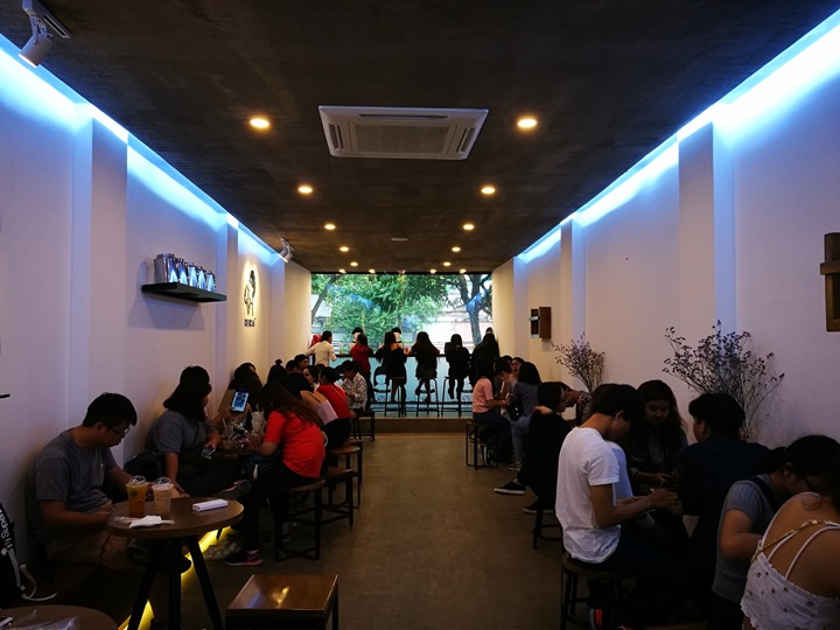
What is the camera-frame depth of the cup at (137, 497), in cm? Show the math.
Edge pixels: (137, 476), (137, 518)
Actual span parallel to the image plane ≈ 17.8 cm
Span in the image = 518 − 476 = 42 px
Focal length ≈ 650 px
Distance from the camera = focal length × actual span / span in the image = 650 × 17.8 / 42 = 275.5 cm
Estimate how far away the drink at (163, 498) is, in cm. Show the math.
Edge pixels: (164, 479), (164, 517)
Actual span parallel to the image plane ≈ 16.7 cm
Span in the image = 517 − 479 = 38 px
Distance from the camera = focal length × actual span / span in the image = 650 × 16.7 / 38 = 285.7 cm
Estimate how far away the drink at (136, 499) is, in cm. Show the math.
Edge pixels: (137, 476), (137, 518)
Actual span parallel to the image plane ≈ 17.7 cm
Span in the image = 518 − 476 = 42 px
Distance from the camera = focal length × actual span / span in the image = 650 × 17.7 / 42 = 273.9 cm
